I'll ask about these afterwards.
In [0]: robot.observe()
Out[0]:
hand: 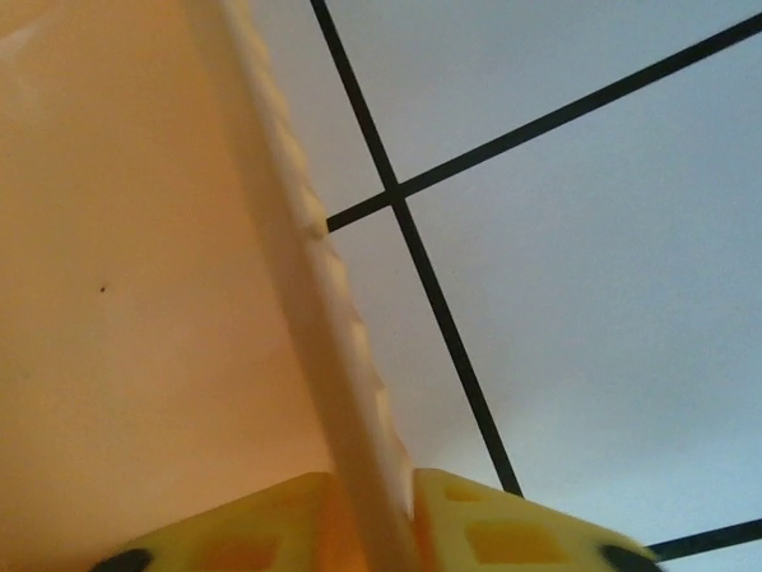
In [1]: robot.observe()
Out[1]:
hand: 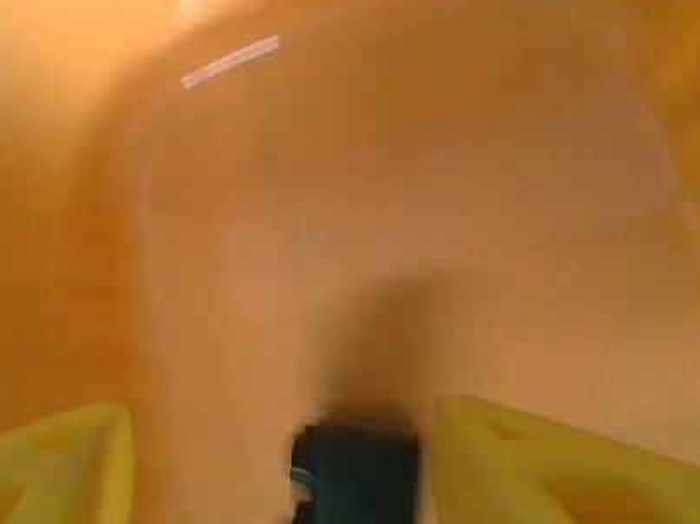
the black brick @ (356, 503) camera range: 13.3 centimeters.
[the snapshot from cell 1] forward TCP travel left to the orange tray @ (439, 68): 9.5 centimeters.
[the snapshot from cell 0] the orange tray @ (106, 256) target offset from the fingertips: Left 7.7 centimeters, up 2.2 centimeters, forward 7.0 centimeters.
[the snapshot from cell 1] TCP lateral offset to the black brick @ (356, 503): Right 1.6 centimeters.
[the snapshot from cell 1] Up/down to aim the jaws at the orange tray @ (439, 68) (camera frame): Up.
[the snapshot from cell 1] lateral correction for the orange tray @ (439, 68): Right.
